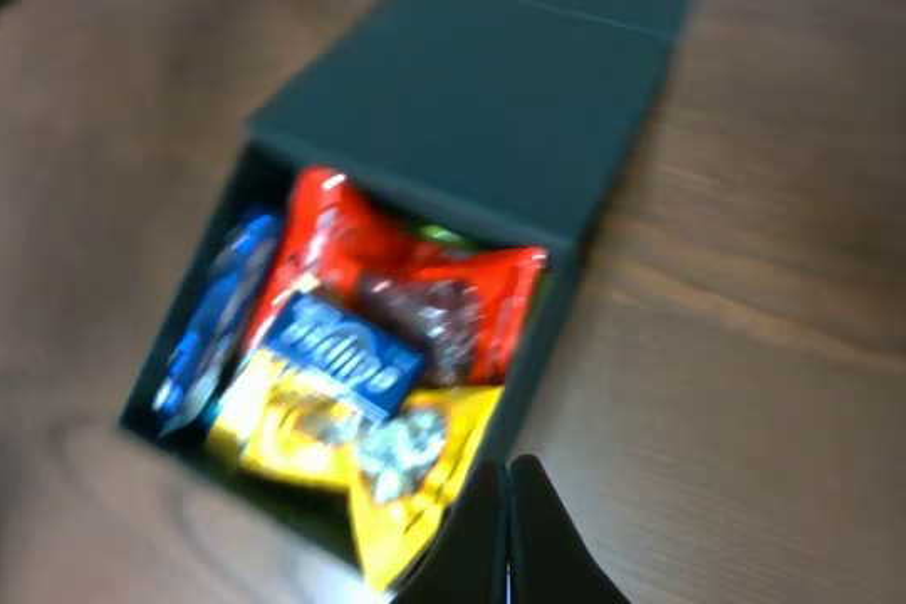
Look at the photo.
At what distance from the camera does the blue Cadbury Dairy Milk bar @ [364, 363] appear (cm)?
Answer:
Somewhere near 27.2 centimetres.
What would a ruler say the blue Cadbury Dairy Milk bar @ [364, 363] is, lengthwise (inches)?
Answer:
It comes to about 3.1 inches.
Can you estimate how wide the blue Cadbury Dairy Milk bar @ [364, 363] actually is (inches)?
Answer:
I'd say 1.5 inches.
